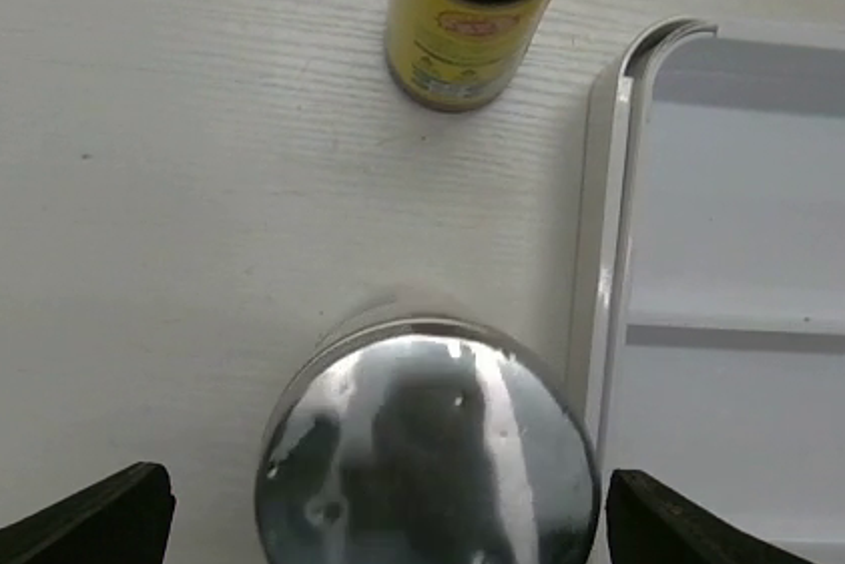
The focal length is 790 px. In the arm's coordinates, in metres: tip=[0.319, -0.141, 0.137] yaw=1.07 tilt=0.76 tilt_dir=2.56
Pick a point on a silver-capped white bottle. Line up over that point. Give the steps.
Silver-capped white bottle: pixel (428, 510)
Spot straight below the gripper: (384, 485)
Offset right in the picture ≈ 0.006 m
Offset up in the picture ≈ 0.002 m
Picture right, in the arm's axes = (cos(yaw), sin(yaw)) = (cos(1.07), sin(1.07)) = (0.480, 0.877)
Picture up, in the arm's axes = (-sin(yaw), cos(yaw)) = (-0.877, 0.480)
Move = offset right · picture right + offset up · picture up = 0.006 · (0.480, 0.877) + 0.002 · (-0.877, 0.480) = (0.001, 0.006) m
Goal = tip + move = (0.319, -0.141) + (0.001, 0.006) = (0.320, -0.135) m
Length of the move = √(0.001² + 0.006²) = 0.006 m
Lined up before the move (within 0.02 m)? 0.006 < 0.02, so yes
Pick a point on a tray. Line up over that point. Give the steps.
Tray: pixel (829, 169)
Spot straight below the gripper: (384, 485)
Offset right in the picture ≈ 0.151 m
Offset up in the picture ≈ 0.078 m
Picture right, in the arm's axes = (cos(yaw), sin(yaw)) = (cos(1.07), sin(1.07)) = (0.480, 0.877)
Picture up, in the arm's axes = (-sin(yaw), cos(yaw)) = (-0.877, 0.480)
Move = offset right · picture right + offset up · picture up = 0.151 · (0.480, 0.877) + 0.078 · (-0.877, 0.480) = (0.004, 0.170) m
Goal = tip + move = (0.319, -0.141) + (0.004, 0.170) = (0.323, 0.029) m
Length of the move = √(0.004² + 0.170²) = 0.170 m
Lined up before the move (within 0.02 m)? 0.170 ≥ 0.02, so no
